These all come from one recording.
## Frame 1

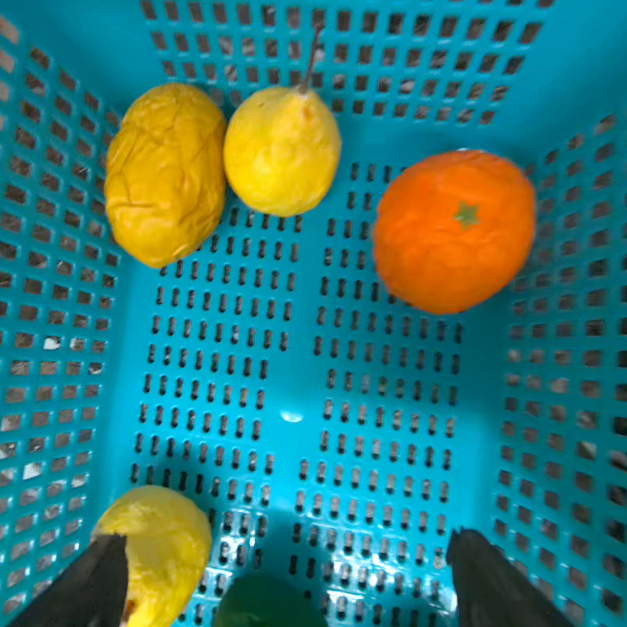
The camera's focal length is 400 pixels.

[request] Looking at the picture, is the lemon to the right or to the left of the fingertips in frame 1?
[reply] left
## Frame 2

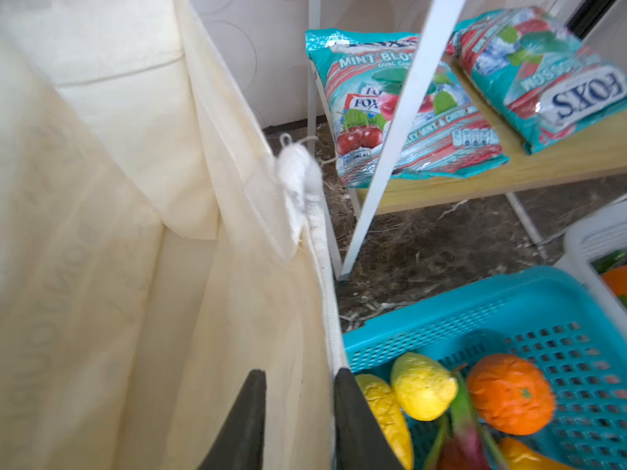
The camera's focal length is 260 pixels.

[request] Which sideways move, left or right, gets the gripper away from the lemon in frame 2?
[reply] left
